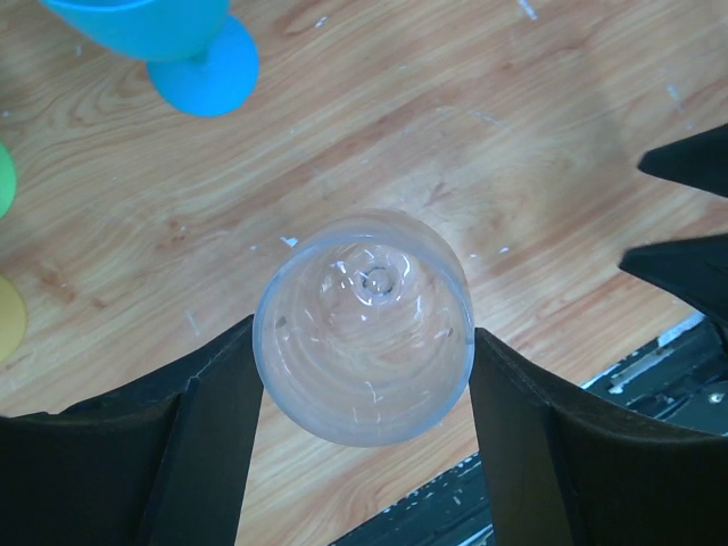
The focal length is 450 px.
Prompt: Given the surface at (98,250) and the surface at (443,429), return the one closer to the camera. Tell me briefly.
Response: The surface at (98,250), I think.

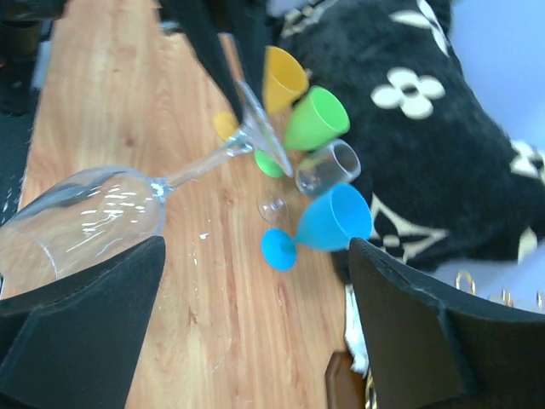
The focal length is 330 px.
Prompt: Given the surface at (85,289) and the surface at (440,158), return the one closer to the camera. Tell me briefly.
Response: The surface at (85,289), I think.

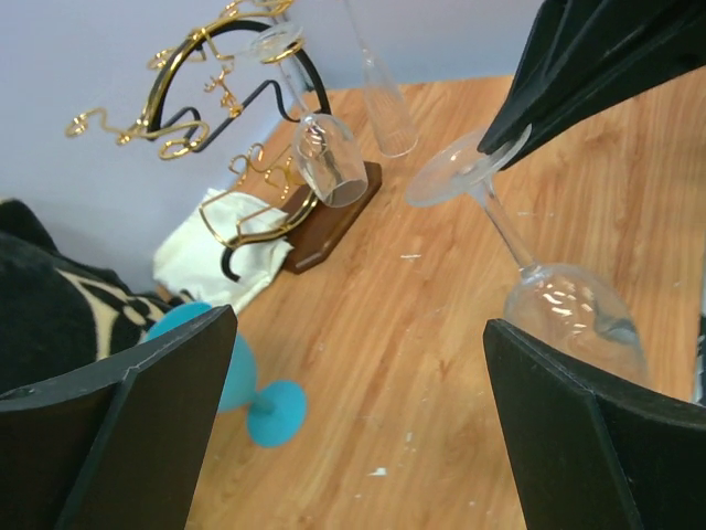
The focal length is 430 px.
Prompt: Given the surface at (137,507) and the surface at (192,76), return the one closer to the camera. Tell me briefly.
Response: The surface at (137,507), I think.

